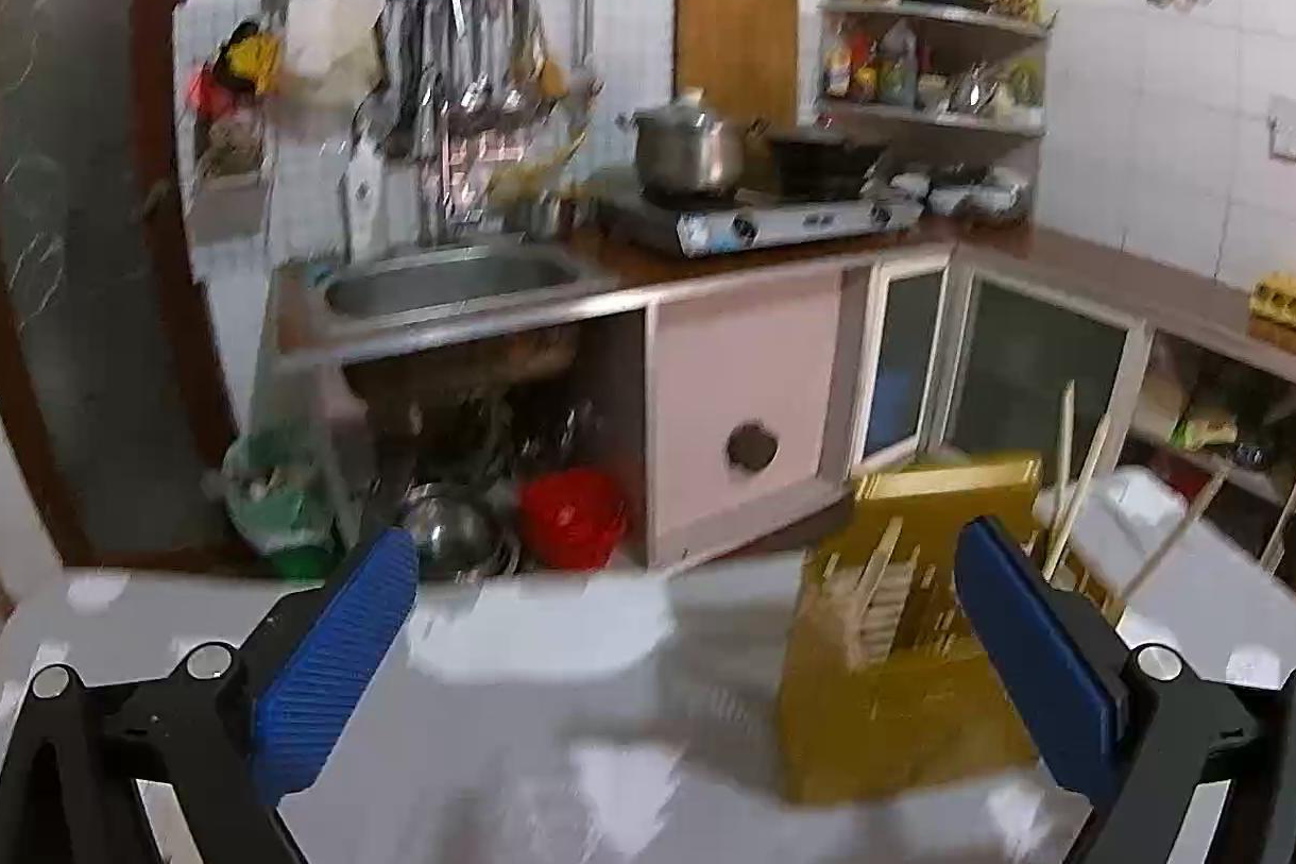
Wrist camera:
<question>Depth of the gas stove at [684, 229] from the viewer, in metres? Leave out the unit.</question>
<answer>1.20</answer>
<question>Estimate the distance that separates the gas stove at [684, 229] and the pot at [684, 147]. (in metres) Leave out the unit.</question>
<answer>0.20</answer>
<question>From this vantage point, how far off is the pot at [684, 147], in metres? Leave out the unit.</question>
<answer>1.29</answer>
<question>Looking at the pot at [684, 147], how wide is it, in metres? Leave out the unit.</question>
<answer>0.22</answer>
